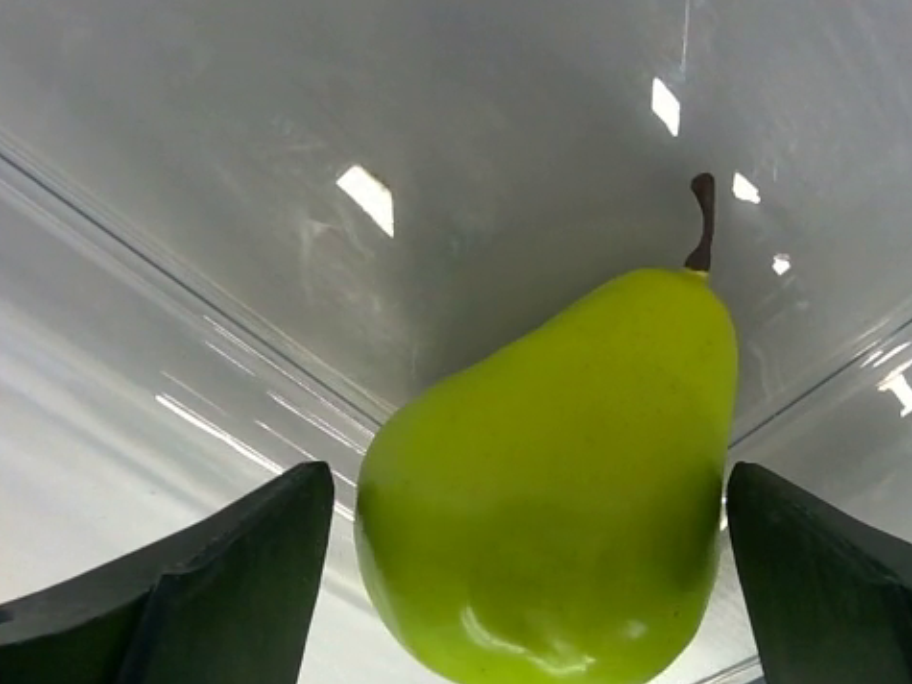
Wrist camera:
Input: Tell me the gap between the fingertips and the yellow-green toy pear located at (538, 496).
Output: I estimate 1.9 cm.
